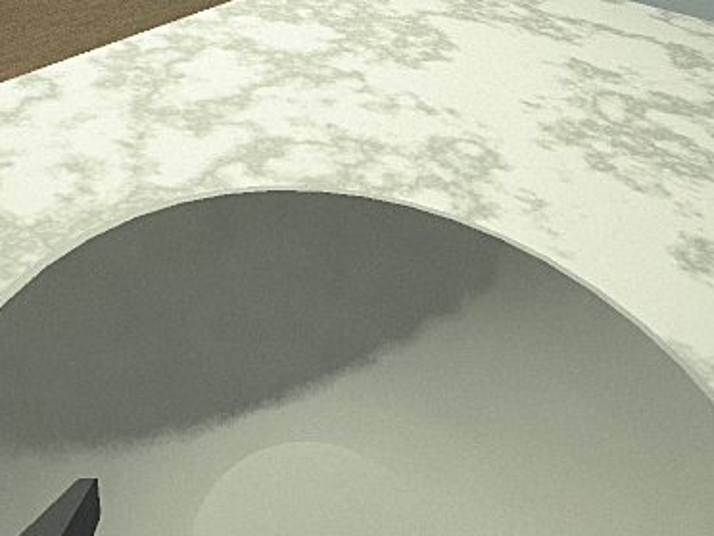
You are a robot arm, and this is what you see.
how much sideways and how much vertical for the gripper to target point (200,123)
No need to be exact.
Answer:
Left by 0.08 metres, up by 0.04 metres.
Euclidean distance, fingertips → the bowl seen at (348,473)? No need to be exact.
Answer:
About 0.09 metres.
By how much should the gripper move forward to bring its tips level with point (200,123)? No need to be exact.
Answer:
About 0.29 metres.
